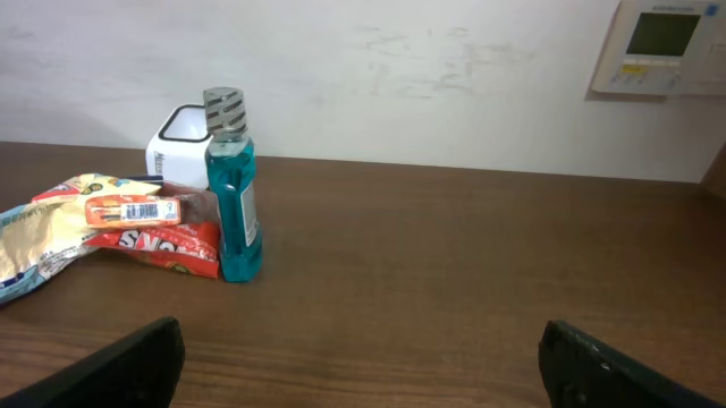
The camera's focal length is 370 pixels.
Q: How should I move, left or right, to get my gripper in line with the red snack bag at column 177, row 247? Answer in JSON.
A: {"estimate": "left"}
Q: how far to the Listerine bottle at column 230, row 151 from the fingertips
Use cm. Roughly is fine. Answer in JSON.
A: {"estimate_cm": 24}
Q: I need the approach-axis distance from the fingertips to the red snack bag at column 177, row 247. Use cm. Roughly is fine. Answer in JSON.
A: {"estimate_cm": 23}
